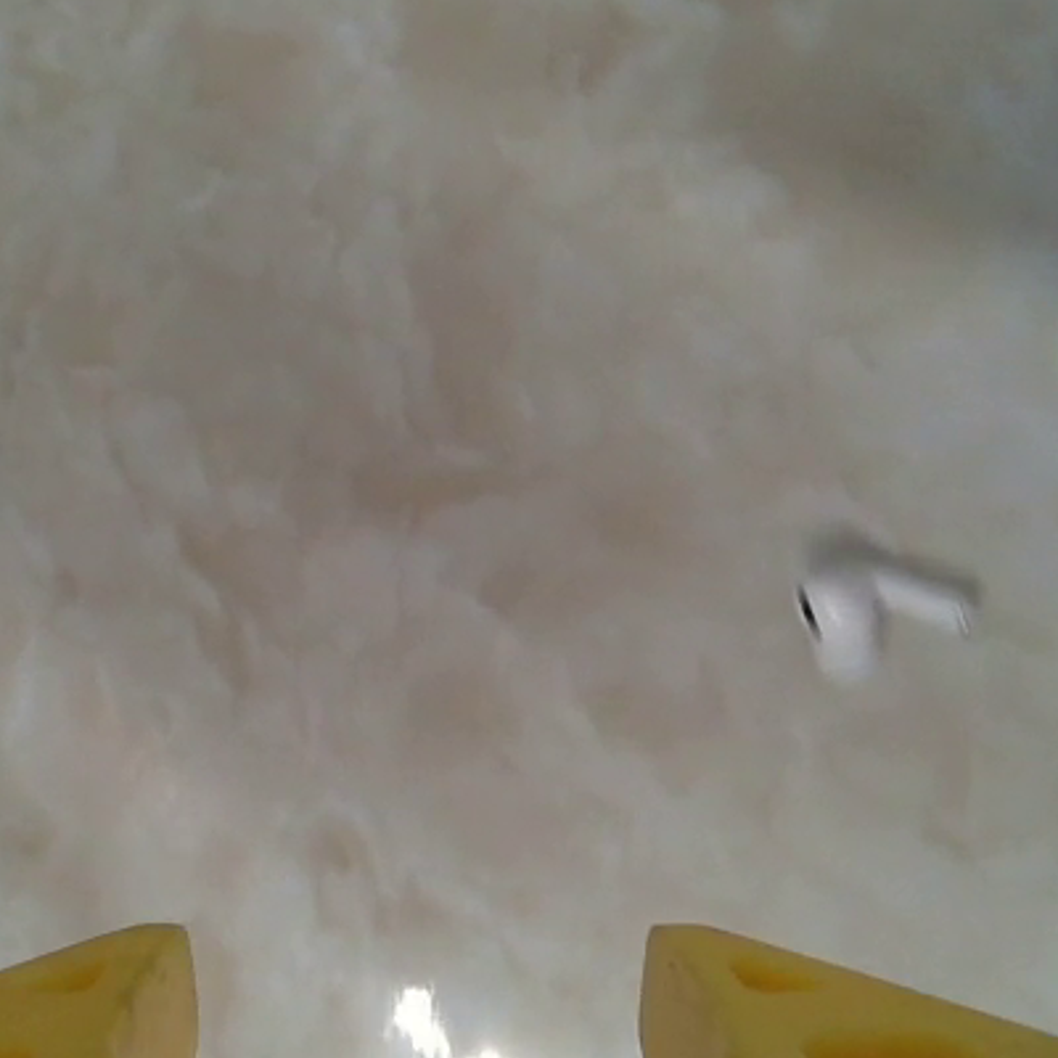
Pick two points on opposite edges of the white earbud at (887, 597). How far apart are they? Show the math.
True span ≈ 3.0 cm
Edges: (808, 630), (948, 573)
Span in pixels = √((948 - 808)² + (630 - 573)²) = 151 px
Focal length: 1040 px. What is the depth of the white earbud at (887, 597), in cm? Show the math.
Distance from the camera = focal length · true span / span in pixels = 1040 · 3.0 / 151 = 20.7 cm
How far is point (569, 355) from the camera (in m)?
0.249
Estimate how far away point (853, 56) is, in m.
0.222
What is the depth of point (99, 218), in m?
0.327
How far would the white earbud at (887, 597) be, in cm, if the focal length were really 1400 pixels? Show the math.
Distance from the camera = focal length · true span / span in pixels = 1400 · 3.0 / 151 = 27.8 cm
